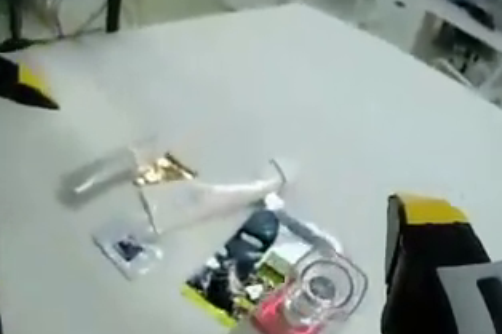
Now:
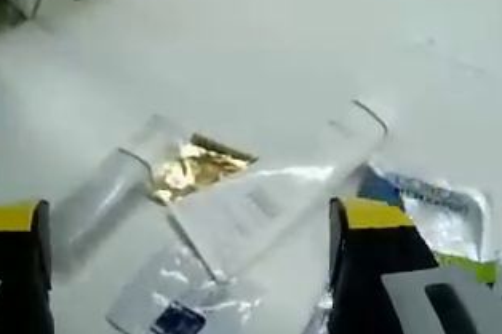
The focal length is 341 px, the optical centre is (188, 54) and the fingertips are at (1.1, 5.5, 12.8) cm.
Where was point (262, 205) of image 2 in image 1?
[193, 199]
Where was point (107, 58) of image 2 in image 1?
[126, 84]
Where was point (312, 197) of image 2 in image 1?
[223, 205]
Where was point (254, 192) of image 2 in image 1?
[190, 192]
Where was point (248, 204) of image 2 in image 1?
[185, 197]
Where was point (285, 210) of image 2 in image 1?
[206, 205]
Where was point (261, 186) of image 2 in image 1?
[195, 190]
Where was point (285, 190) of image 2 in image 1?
[208, 196]
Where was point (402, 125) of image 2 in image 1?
[303, 181]
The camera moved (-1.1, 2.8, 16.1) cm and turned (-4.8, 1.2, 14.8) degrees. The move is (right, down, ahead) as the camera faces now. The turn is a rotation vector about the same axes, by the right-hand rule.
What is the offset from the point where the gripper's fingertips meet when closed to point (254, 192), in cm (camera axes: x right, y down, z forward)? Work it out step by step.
Match in image 1: (190, 192)
Lens distortion: noticeable, but triangulation still works here
Corrected for the turn = (190, 192) rotated by (4.8, -1.2, -14.8) degrees = (214, 156)
Disparity in x = 214 - 254 = -40 px
Pixels from centre = 214 - 188 = 26 px
Depth = (focal length · move right - pixels from centre · move ahead) / disparity = (341 · (-1.1) - 26 · 16.1) / (-40) = (-375.1 - 418.6) / (-40) = -793.7 / (-40) = 19.8 cm
Right of the camera ≈ 4.2 cm
Down from the camera ≈ 8.7 cm
From the fingertips = (right, down, depth) - fingertips = (4.2, 8.7, 19.8) - (1.1, 5.5, 12.8) = (3.1, 3.2, 7.0) cm
Between the fingers? no
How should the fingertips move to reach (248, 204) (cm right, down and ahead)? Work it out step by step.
Match in image 1: (185, 197)
Lens distortion: noticeable, but triangulation still works here
Corrected for the turn = (185, 197) rotated by (4.8, -1.2, -14.8) degrees = (210, 162)
Disparity in y = 162 - 204 = -42 px
Pixels from centre = 162 - 54 = 108 px
Depth = (focal length · move down - pixels from centre · move ahead) / disparity = (341 · 2.8 - 108 · 16.1) / (-42) = (954.8 - 1738.8) / (-42) = -784 / (-42) = 18.7 cm
Right of the camera ≈ 3.6 cm
Down from the camera ≈ 8.9 cm
From the fingertips = (right, down, depth) - fingertips = (3.6, 8.9, 18.7) - (1.1, 5.5, 12.8) = (2.5, 3.4, 5.9) cm
Between the fingers? no
